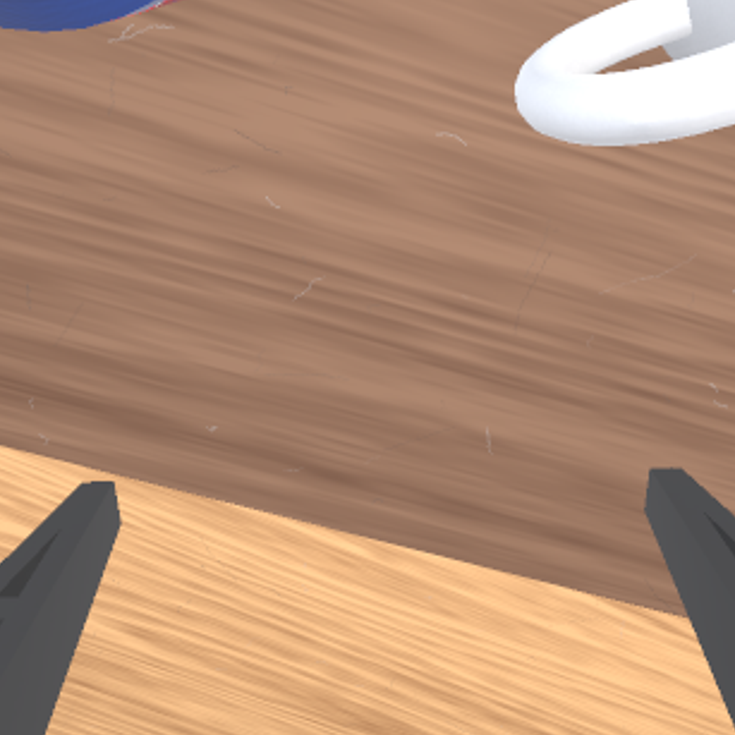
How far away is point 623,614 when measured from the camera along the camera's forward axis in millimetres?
260

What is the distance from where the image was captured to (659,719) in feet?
0.920

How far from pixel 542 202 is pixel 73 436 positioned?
140mm

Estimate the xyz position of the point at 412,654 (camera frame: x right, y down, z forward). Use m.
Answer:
(0.014, 0.090, 0.269)

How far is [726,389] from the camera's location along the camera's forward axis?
0.222 metres

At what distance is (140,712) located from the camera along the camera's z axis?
0.284 metres

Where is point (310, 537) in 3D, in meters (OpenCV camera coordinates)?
(-0.017, 0.049, 0.249)

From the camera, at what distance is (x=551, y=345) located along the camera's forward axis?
0.713 ft

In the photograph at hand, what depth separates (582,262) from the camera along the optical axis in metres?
0.206

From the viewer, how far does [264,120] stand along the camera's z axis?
0.629 ft

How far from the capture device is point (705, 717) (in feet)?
0.918

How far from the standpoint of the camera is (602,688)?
0.901 feet

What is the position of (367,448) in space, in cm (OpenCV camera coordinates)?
(0.0, 2.2, 23.3)
